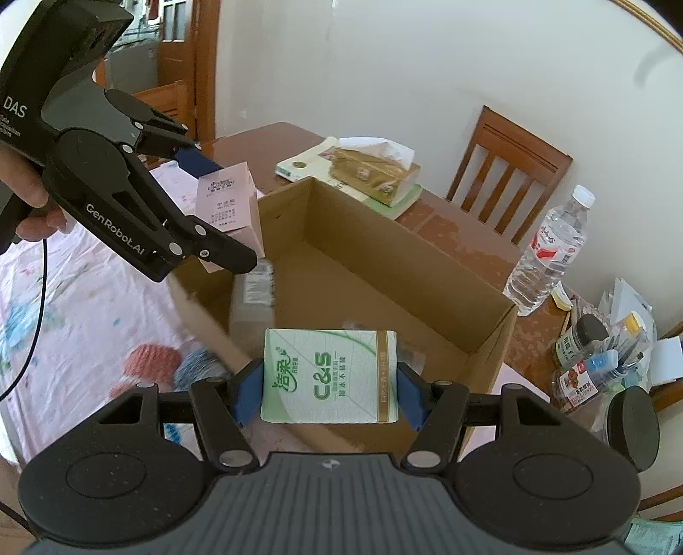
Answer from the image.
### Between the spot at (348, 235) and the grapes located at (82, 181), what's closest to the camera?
Not in this picture

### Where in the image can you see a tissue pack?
(328, 375)

